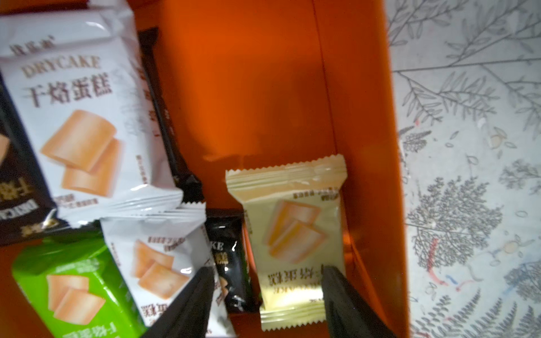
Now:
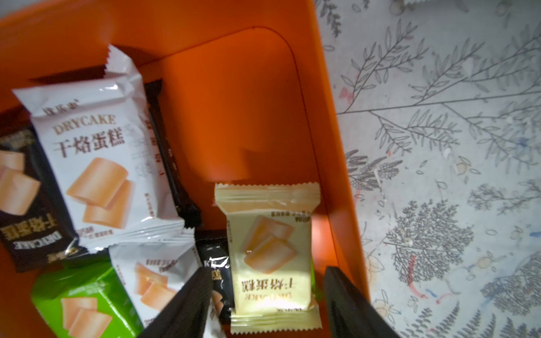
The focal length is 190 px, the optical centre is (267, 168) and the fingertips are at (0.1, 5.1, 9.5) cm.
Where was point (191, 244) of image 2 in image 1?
[200, 221]
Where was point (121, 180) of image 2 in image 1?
[108, 139]
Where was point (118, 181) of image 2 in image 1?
[104, 140]
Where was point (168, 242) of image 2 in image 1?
[173, 217]
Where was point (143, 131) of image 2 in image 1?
[134, 80]
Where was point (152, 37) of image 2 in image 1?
out of view
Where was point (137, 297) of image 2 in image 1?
[133, 280]
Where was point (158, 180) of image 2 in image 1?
[152, 141]
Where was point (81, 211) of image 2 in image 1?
[58, 174]
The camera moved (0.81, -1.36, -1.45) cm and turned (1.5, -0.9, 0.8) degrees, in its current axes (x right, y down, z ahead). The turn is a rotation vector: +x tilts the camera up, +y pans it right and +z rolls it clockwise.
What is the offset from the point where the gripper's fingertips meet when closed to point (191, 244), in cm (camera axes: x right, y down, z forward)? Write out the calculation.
Same point in image 1: (200, 221)
Lens distortion: small, but non-square pixels can throw off triangulation
Depth by eye ≈ 9.9 cm
Right of the camera ≈ -4.0 cm
Down from the camera ≈ 3.7 cm
From the fingertips = (right, down, depth) - fingertips = (-4.0, 3.7, 9.9) - (0.1, 5.1, 9.5) = (-4.1, -1.4, 0.4) cm
Between the fingers? maybe
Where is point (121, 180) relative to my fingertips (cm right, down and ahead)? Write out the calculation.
Same point in image 1: (108, 139)
Lens distortion: small
Corrected for the turn = (108, 139) rotated by (-1.5, 0.9, -0.8) degrees = (113, 147)
Shift in y = 147 - 180 = -33 px
Pixels from centre = 147 - 168 = -21 px
Depth = (focal length · move down - pixels from centre · move ahead) / shift = (190 · (-1.36) - (-21) · (-1.45)) / (-33) = (-258.4 - 30.45) / (-33) = -288.85 / (-33) = 8.8 cm
Right of the camera = (x - centre x) · depth / focal length = (121 - 267) · 8.8 / 190 = -6.8 cm
Down from the camera = (y - centre y) · depth / focal length = (180 - 168) · 8.8 / 190 = 0.6 cm
From the fingertips = (right, down, depth) - fingertips = (-6.8, 0.6, 8.8) - (0.1, 5.1, 9.5) = (-6.9, -4.5, -0.7) cm
Between the fingers? no
